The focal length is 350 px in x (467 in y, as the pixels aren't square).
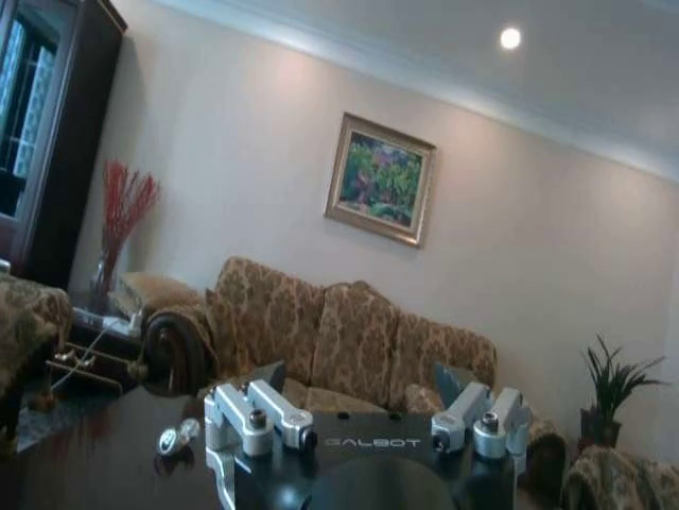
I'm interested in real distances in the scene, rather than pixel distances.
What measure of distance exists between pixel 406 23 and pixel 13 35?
2732mm

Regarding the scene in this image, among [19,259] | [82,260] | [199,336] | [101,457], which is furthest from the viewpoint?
[82,260]

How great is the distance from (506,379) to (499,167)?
1.287 meters

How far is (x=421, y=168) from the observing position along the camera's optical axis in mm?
2793

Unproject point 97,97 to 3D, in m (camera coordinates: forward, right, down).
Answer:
(2.496, -1.816, -0.876)

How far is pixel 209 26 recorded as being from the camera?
9.067 ft

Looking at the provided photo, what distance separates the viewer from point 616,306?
2845 mm

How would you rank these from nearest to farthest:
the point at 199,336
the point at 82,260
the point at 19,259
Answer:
the point at 199,336, the point at 19,259, the point at 82,260

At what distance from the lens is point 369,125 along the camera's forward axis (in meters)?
2.779

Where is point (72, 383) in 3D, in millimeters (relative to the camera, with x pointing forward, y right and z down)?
(2002, -1603, 555)

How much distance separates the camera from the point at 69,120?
2.277 meters

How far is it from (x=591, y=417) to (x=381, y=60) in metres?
2.638

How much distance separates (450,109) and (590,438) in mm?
2151

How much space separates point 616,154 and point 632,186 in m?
0.246

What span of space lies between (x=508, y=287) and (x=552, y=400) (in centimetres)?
75.7

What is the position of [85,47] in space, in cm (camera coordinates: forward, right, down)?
(230.6, -175.6, -106.1)

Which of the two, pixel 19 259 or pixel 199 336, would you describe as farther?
pixel 19 259

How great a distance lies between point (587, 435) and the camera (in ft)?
8.442

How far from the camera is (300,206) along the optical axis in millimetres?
2724

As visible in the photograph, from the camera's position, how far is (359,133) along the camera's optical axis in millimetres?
2772

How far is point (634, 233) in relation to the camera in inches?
114.09

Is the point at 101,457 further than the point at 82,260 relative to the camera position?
No
